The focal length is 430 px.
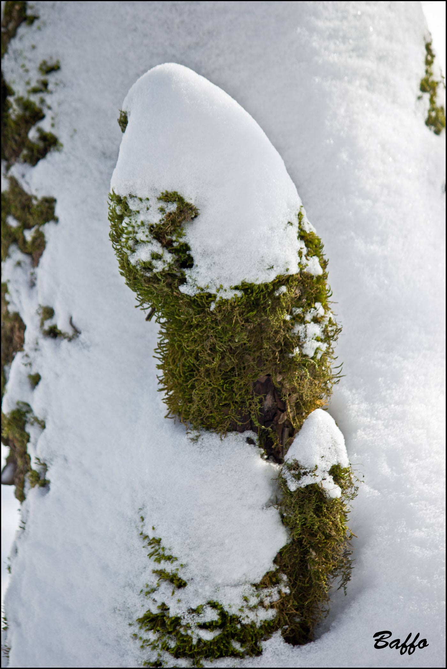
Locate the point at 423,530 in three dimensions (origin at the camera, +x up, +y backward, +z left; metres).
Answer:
(-0.94, -2.08, -0.96)

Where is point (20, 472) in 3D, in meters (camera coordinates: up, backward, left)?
(-0.85, -2.66, 1.25)

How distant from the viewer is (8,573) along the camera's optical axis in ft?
8.61

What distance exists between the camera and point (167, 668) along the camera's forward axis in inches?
77.1

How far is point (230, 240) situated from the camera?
1.62 metres

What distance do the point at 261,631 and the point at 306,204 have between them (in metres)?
2.07

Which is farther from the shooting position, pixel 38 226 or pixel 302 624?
pixel 38 226

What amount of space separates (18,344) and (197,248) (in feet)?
5.28

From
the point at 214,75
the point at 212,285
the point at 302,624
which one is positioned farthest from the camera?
the point at 214,75

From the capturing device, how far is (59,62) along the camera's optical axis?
95.0 inches

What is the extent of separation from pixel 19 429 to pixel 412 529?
2.19 meters

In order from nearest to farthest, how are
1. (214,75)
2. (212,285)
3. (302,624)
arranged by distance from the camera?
(212,285), (302,624), (214,75)

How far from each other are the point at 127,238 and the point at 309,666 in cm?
206

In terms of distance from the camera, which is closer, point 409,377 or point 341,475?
point 341,475

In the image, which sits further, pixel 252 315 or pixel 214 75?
pixel 214 75

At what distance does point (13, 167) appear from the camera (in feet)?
8.33

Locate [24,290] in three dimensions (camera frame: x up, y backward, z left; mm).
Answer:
(263, -2561, 1184)

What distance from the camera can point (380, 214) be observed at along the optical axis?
2322mm

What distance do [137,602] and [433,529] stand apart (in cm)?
144

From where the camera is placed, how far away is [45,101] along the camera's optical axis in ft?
7.98

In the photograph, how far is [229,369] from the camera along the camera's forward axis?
1.79m

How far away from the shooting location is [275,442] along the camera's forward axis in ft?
6.42

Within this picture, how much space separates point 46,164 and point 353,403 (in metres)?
2.13
